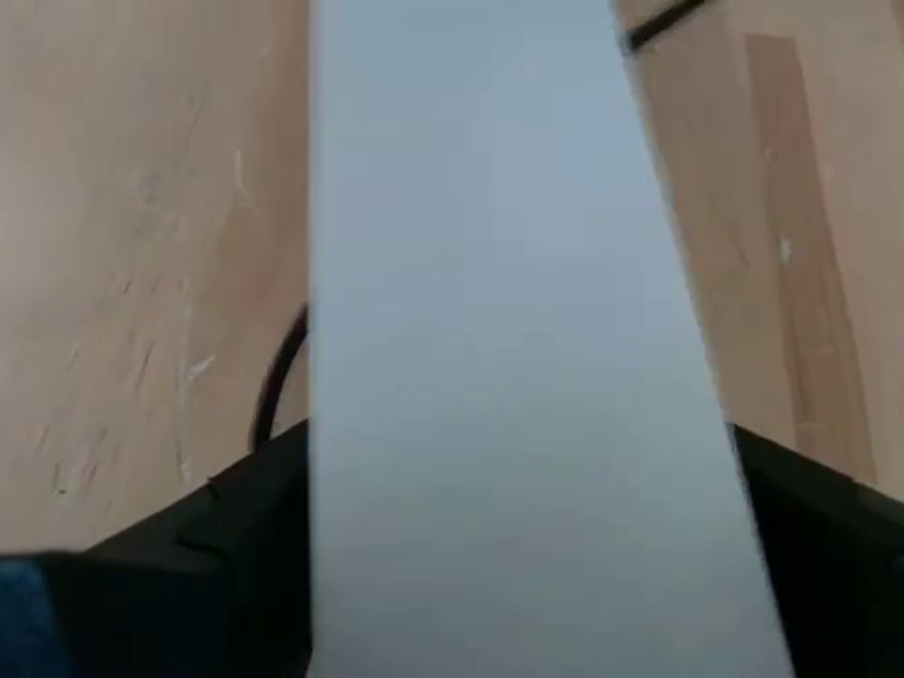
> Measured only along the gripper's pointing direction, how far away from the fingertips is the dark strip located at [648, 31]?
[A] 0.084 meters
[B] 0.040 meters
[C] 0.375 meters
[D] 0.177 meters
A
> What would it take, sideways and vertically, for the arm to point at the dark strip located at [648, 31]?
[A] 0.040 meters to the right; 0.075 meters down
[B] 0.040 meters to the left; 0.075 meters down
[C] 0.040 meters to the right; 0.075 meters up
[D] 0.040 meters to the left; 0.075 meters up
C
> The distance from the gripper fingertips to the white plastic cover strip located at [535, 548] is what?
[A] 0.020 meters
[B] 0.042 meters
B
